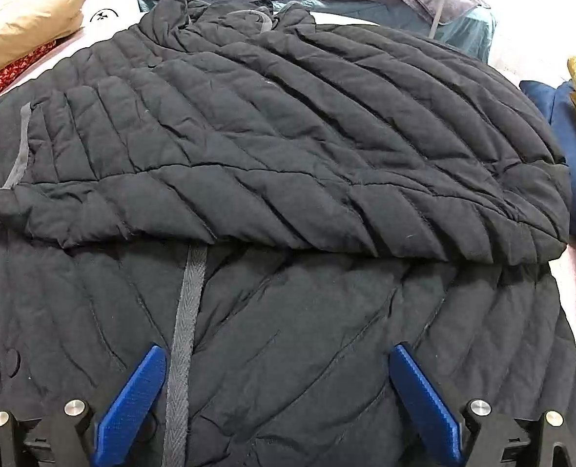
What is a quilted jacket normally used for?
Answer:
It is worn to keep the body warm in cold weather.
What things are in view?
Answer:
A dark quilted garment, two blue-padded gripper fingers, and other fabric items around the edges.
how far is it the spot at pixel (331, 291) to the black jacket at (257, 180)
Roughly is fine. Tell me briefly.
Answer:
Close to 54 mm.
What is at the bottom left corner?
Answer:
It is a gripper finger with a blue pad.
